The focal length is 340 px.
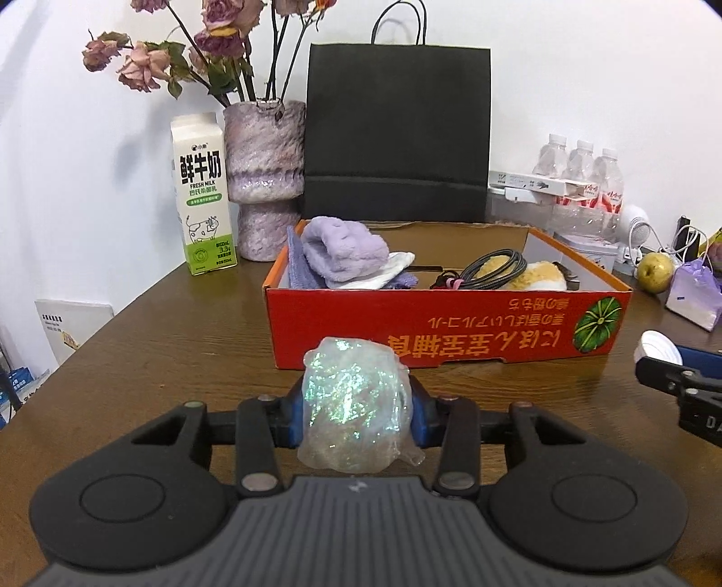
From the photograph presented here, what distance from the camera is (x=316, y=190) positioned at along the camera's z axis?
0.443 meters

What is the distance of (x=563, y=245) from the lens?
359mm

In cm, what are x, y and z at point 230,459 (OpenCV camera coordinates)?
(-7.7, 9.5, 17.5)

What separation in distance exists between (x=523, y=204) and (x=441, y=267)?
6.17 inches

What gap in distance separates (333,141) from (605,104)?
1.712 feet

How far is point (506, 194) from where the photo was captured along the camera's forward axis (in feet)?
1.369

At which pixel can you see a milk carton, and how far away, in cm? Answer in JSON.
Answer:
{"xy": [203, 193], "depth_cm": 41.0}

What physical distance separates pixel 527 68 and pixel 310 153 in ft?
1.341

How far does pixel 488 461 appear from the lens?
17.5 cm

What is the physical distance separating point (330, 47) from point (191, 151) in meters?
0.237

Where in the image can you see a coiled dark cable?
[494,268]

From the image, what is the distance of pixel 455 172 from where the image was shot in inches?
16.38

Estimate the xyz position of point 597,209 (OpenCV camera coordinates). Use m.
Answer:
(0.420, -0.161, 0.468)

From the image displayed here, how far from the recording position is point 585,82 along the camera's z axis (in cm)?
41.2

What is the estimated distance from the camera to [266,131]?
1.310ft

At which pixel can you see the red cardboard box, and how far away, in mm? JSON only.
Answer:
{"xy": [446, 325], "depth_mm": 242}

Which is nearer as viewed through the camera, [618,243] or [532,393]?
[532,393]

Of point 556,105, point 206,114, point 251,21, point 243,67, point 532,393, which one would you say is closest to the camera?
point 532,393

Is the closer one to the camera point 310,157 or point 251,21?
point 251,21

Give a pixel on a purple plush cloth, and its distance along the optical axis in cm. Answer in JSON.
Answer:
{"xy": [342, 251], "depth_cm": 27.9}

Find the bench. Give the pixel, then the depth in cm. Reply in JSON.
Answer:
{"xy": [171, 334], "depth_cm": 30.3}

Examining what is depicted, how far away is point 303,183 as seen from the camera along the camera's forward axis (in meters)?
0.458

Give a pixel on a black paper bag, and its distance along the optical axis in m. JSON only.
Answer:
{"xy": [397, 131], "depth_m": 0.405}
